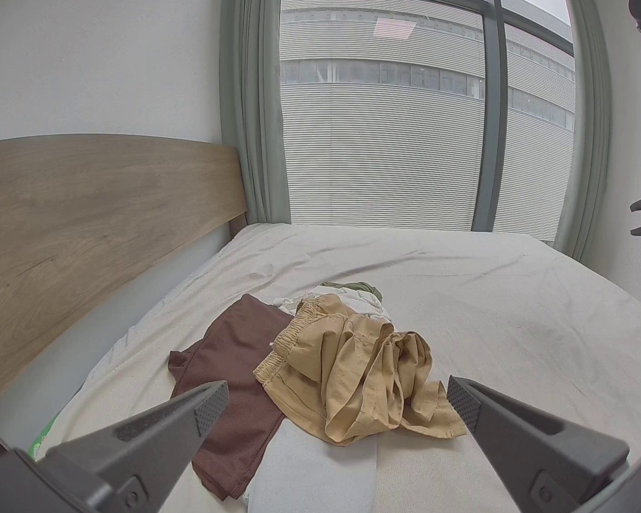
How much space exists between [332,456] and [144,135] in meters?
0.912

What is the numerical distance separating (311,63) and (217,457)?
1765mm

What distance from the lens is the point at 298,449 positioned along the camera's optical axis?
25.1cm

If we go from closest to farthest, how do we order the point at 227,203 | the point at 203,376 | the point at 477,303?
the point at 203,376 < the point at 477,303 < the point at 227,203

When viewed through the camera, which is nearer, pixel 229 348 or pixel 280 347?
pixel 280 347

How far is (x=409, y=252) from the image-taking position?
981mm

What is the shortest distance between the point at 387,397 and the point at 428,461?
0.116 metres

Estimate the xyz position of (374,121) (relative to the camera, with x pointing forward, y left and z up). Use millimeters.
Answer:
(1329, -330, 847)

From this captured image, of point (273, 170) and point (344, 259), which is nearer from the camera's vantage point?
point (344, 259)

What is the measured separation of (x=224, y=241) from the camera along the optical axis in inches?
50.73

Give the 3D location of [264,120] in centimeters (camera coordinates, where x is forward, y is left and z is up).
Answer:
(117.3, 30.8, 74.2)

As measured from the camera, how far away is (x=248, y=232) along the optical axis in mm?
1237

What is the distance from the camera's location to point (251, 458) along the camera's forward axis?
0.756ft

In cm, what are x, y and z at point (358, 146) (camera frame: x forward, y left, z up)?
(138.5, -23.2, 69.3)

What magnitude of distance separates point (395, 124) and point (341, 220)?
2.333 feet

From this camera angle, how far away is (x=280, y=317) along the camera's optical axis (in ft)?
1.595

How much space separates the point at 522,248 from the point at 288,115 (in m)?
1.592

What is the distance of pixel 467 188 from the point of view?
1437 mm

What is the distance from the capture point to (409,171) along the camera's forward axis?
1421mm

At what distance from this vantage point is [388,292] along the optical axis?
2.220ft

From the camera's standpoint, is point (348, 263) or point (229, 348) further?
point (348, 263)

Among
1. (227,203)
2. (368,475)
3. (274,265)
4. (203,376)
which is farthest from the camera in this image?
(227,203)

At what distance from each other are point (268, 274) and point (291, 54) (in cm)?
139.5
